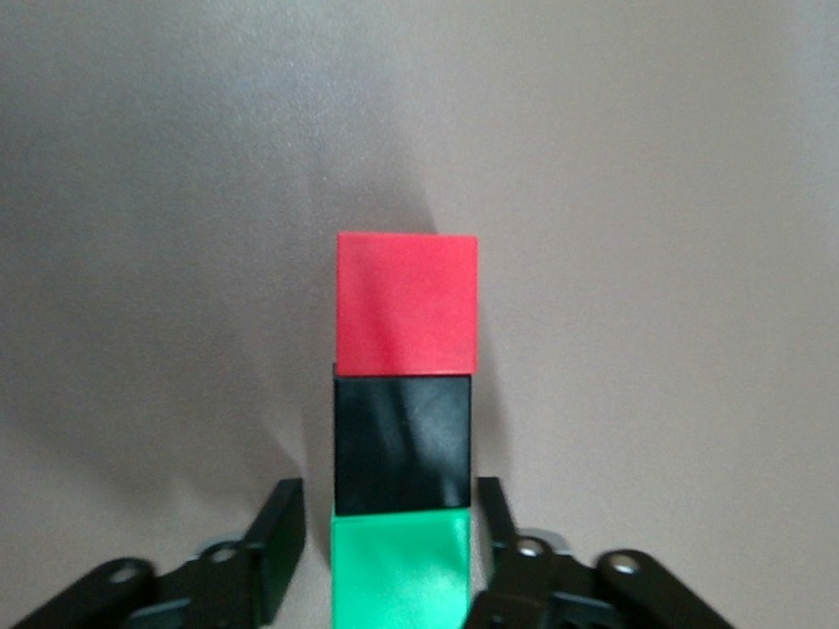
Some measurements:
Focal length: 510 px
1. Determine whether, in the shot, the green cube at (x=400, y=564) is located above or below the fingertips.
below
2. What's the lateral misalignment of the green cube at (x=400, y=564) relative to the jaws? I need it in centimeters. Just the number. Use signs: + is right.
0.5
